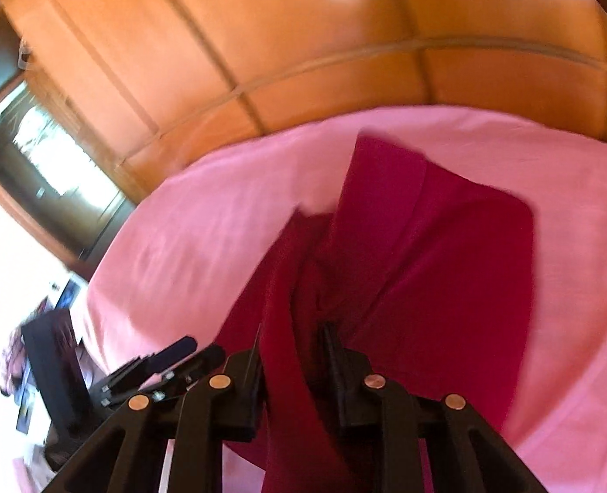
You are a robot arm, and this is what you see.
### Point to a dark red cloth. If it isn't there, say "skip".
(447, 261)

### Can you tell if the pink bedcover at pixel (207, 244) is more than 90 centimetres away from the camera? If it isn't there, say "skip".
No

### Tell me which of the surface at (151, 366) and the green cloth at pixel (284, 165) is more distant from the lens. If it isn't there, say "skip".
skip

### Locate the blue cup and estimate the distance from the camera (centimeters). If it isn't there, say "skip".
skip

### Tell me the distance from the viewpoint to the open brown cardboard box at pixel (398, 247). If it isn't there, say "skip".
skip

